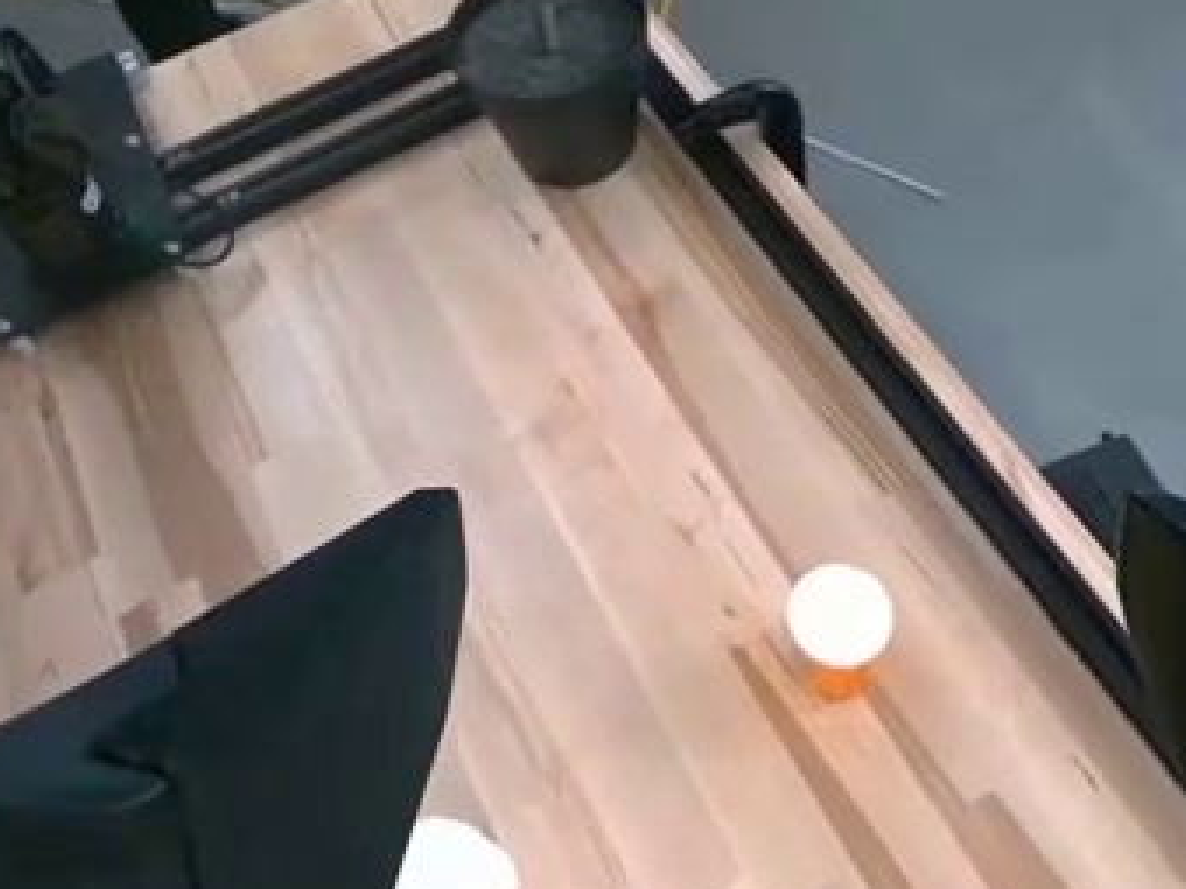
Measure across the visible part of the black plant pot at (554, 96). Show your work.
Physical size ≈ 11.5 cm
Opposite edges: (486, 118), (646, 11)
Size in pixels = sqrt((646 - 486)^2 + (118 - 11)^2) = 192 px
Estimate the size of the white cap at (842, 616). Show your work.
Physical size ≈ 4.5 cm
Opposite edges: (788, 616), (893, 616)
Size in pixels = 893 - 788 = 105 px
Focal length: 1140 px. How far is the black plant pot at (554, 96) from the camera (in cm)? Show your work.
Distance from the camera = focal length * physical size / size in pixels = 1140 * 11.5 / 192 = 68.3 cm
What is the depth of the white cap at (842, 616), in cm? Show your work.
Distance from the camera = focal length * physical size / size in pixels = 1140 * 4.5 / 105 = 48.9 cm
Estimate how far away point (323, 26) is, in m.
0.826
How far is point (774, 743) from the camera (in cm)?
52.8
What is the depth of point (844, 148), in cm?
186.7
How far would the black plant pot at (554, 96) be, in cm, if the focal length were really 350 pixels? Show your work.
Distance from the camera = focal length * physical size / size in pixels = 350 * 11.5 / 192 = 21.0 cm
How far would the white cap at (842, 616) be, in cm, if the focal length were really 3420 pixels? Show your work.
Distance from the camera = focal length * physical size / size in pixels = 3420 * 4.5 / 105 = 146.6 cm
